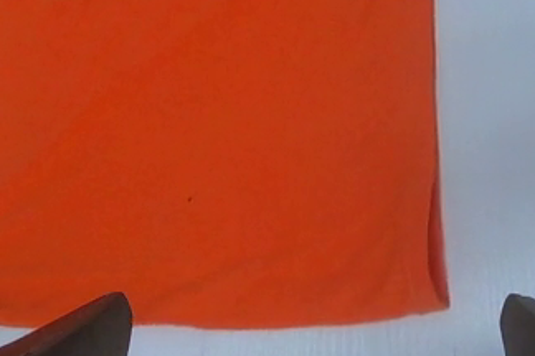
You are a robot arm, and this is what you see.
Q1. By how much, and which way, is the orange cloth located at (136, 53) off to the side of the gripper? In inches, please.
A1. Probably 5.1in left.

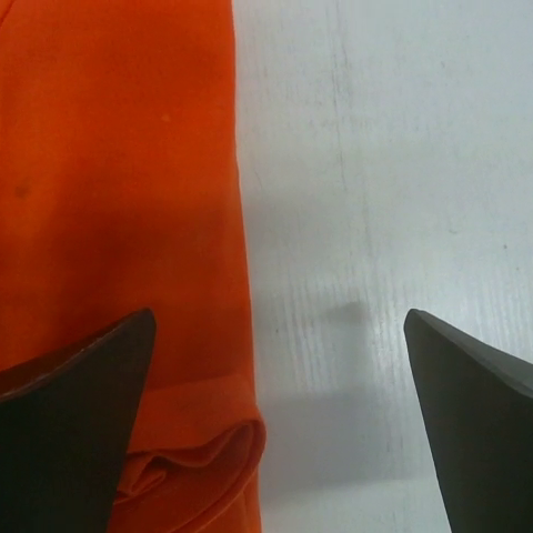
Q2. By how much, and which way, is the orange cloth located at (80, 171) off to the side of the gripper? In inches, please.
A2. Probably 2.8in left.

